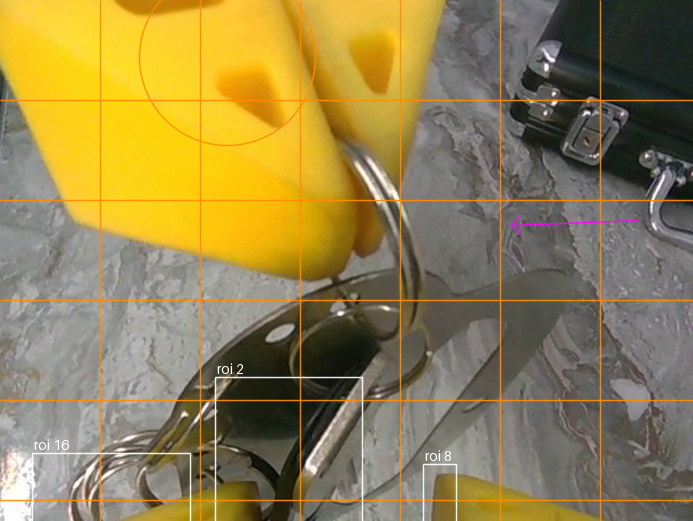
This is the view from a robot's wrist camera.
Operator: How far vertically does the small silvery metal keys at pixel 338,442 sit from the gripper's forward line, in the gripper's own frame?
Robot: Approximately 1.2 cm up.
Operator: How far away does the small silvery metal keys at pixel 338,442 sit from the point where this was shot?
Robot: Approximately 8.9 cm.
